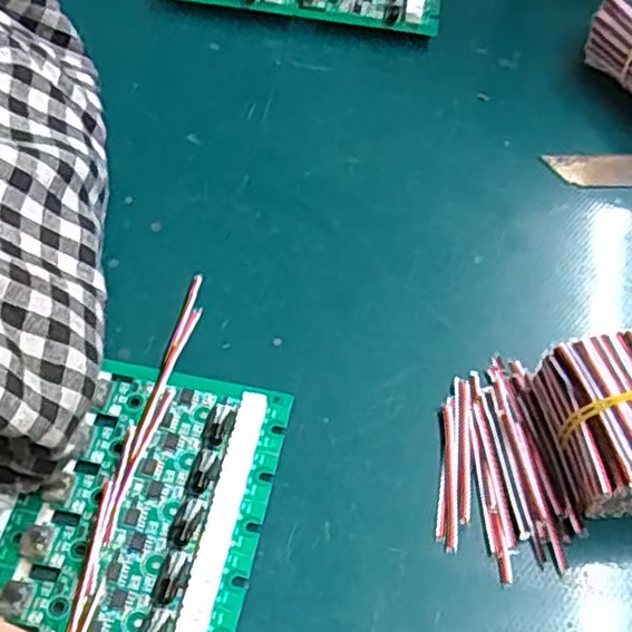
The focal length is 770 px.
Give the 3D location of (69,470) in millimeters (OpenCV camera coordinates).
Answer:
(-73, 46, 232)

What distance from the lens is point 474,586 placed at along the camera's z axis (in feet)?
0.71

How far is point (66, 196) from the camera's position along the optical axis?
23.4 centimetres

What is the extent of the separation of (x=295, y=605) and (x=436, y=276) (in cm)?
12.6

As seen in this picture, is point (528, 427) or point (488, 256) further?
point (488, 256)

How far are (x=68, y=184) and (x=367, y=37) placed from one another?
6.93 inches

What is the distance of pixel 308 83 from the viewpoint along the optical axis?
0.34m

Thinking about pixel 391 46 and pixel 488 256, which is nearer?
pixel 488 256

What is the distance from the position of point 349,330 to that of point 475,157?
10.1 centimetres

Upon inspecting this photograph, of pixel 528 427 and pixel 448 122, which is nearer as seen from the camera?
pixel 528 427

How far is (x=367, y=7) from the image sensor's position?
356 millimetres

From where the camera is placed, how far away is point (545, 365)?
23.5 cm

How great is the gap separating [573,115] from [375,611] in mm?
229

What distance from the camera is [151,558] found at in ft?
0.71

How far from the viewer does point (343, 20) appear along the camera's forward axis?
13.91 inches

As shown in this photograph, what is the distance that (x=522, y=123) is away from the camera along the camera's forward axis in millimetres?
330

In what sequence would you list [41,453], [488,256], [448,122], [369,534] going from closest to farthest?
1. [41,453]
2. [369,534]
3. [488,256]
4. [448,122]

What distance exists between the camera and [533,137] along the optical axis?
0.33 m

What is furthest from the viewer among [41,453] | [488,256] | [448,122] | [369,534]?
[448,122]

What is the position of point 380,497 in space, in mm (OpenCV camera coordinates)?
(20, 56, 234)

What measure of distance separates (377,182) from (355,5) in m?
0.10

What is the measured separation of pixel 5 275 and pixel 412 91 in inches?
8.03

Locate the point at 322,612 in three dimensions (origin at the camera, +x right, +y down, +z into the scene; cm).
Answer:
(0.2, 8.4, 21.4)
